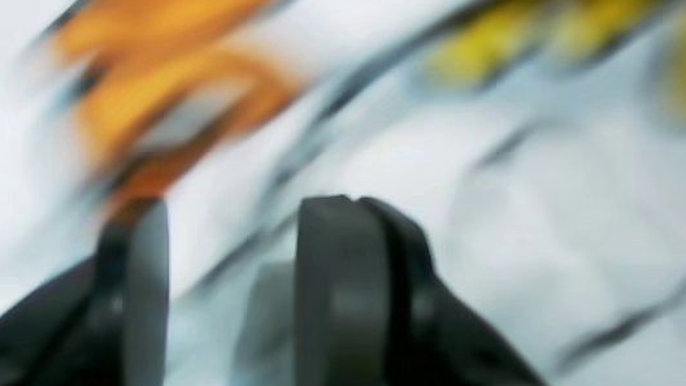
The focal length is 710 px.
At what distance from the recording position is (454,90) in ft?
0.537

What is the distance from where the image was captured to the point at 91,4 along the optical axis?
0.493 feet

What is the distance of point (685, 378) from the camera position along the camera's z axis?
0.537ft

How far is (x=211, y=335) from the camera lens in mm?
144

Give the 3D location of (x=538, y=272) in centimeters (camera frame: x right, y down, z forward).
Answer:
(4.2, 1.8, 16.1)

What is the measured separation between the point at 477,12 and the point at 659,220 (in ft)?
0.203

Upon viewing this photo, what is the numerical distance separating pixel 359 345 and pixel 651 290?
0.102 m

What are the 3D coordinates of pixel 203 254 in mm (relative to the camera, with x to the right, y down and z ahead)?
(-30, 13, 147)

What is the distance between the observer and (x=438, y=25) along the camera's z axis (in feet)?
0.542

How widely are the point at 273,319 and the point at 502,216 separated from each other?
0.181ft

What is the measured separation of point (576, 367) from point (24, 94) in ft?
0.434

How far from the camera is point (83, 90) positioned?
0.147 meters

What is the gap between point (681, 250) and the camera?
0.552ft

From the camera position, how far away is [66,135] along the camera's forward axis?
0.145 m

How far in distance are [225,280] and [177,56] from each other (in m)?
0.048

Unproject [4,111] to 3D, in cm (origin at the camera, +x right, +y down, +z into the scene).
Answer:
(-7.0, -1.7, 14.3)

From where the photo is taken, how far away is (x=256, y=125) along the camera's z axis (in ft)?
0.504
